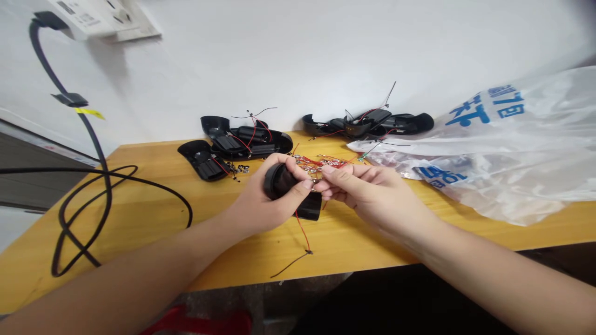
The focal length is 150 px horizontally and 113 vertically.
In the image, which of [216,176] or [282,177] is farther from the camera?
[216,176]

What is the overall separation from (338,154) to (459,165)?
0.687 ft

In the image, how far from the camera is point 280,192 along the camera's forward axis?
0.16 m

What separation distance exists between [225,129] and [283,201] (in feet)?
1.03

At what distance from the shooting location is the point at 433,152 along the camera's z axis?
0.27m

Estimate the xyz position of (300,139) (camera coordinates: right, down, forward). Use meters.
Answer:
(0.007, -0.099, 0.390)

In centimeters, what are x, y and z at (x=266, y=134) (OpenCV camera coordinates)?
(-7.0, -10.2, 33.6)

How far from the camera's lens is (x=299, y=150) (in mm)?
361

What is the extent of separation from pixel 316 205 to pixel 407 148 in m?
0.23

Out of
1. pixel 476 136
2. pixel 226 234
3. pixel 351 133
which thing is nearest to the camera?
pixel 226 234

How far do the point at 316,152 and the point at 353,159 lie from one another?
0.280ft

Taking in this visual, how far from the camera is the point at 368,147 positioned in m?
0.33

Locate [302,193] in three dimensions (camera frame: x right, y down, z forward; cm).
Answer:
(0.6, 3.8, 16.9)

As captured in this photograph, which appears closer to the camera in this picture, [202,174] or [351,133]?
[202,174]

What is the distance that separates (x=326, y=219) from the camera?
23.8cm

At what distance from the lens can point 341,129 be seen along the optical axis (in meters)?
0.37

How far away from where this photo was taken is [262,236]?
0.23m

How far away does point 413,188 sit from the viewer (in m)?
0.28

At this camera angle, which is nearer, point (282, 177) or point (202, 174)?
point (282, 177)

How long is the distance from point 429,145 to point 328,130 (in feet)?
0.68

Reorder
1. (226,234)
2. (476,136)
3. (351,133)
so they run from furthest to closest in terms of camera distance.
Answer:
(351,133), (476,136), (226,234)

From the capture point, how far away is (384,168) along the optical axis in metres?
0.17

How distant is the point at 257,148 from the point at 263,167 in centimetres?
17.5
